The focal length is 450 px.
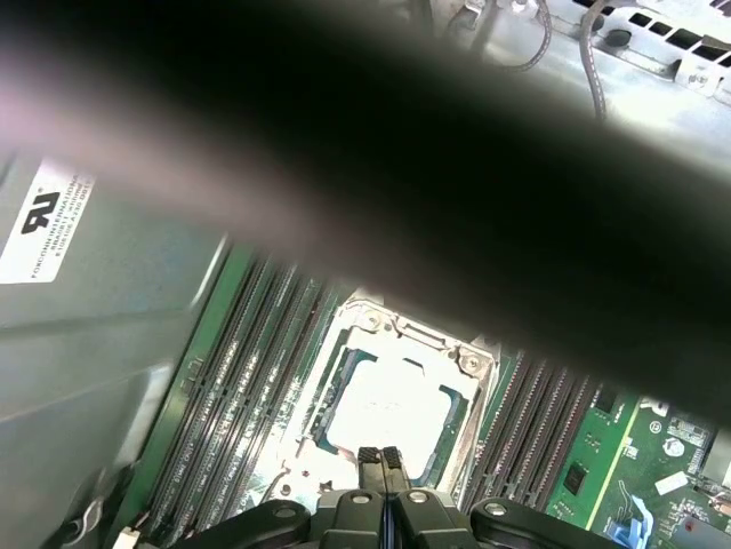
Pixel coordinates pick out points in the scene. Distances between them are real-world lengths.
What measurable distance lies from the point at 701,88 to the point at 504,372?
166 millimetres

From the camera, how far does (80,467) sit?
0.158m

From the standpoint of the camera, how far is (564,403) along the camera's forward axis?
0.624ft

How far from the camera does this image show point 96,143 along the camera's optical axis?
0.303ft

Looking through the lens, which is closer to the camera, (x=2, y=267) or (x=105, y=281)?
(x=2, y=267)

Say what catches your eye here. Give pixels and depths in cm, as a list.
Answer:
- silver cover (402,334): 19.0 cm
- chip (394,403): 18.6 cm

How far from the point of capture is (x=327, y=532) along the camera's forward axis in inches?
3.30

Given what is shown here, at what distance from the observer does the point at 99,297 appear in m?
0.118

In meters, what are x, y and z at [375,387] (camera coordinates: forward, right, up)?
(0.187, 0.004, -0.044)

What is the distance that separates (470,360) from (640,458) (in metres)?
0.087

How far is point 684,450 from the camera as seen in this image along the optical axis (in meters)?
0.194

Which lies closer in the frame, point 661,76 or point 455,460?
point 455,460

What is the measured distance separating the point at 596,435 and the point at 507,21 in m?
0.189

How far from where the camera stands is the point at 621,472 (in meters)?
0.194

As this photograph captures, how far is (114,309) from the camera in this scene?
0.420 feet

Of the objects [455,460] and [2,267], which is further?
[455,460]

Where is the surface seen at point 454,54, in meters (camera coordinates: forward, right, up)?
(0.211, 0.041, 0.106)

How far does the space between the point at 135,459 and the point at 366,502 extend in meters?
0.141
